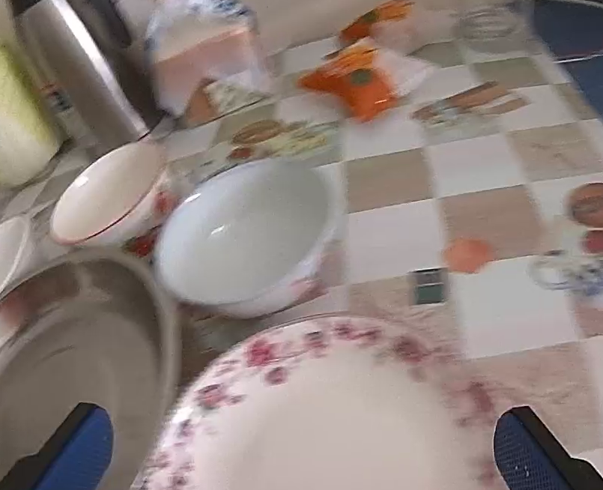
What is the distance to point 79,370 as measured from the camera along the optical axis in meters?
0.276

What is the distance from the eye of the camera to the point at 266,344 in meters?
0.247

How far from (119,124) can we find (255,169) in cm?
28.7

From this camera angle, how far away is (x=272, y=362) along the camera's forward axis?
0.249 metres

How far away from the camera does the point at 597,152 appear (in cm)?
29.0

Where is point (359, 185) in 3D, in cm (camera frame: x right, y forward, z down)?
(4.4, 34.6, -4.5)

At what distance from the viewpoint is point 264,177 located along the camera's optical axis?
1.018 feet

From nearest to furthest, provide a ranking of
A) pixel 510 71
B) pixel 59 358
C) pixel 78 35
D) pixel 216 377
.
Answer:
pixel 216 377, pixel 59 358, pixel 510 71, pixel 78 35

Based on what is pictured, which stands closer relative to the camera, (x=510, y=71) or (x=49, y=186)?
(x=510, y=71)

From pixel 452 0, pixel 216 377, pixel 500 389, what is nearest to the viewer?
pixel 500 389

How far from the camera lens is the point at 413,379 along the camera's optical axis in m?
0.222

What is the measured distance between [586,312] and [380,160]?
0.196m

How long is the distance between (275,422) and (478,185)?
209 millimetres

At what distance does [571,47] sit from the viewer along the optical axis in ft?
1.271

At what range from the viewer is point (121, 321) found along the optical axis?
28.4 centimetres

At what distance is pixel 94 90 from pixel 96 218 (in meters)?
0.187

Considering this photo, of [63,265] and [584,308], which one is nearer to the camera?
[584,308]

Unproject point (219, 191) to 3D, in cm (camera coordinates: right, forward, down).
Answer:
(-5.7, 31.3, -3.7)

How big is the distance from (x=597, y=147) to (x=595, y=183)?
0.042 metres

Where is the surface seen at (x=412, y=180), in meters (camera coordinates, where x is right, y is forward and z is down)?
(0.082, 0.331, -0.048)

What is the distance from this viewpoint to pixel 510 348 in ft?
0.739

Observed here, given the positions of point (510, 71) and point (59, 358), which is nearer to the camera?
point (59, 358)
